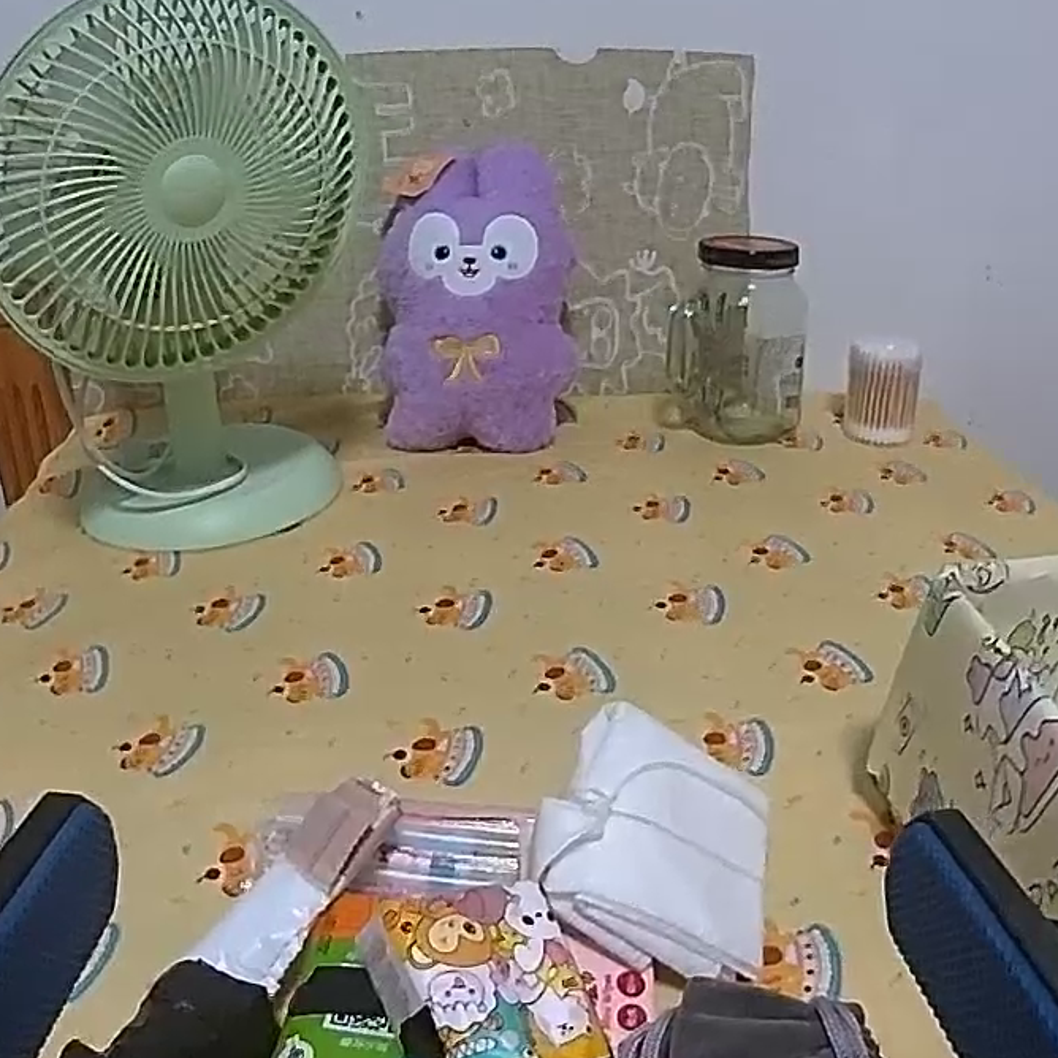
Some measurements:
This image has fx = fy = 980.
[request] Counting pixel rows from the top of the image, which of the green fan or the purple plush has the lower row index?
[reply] the green fan
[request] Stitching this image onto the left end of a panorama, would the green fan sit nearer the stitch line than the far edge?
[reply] no
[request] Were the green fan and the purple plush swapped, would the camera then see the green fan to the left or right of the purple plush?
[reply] right
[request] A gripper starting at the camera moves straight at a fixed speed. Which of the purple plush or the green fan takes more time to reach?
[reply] the purple plush
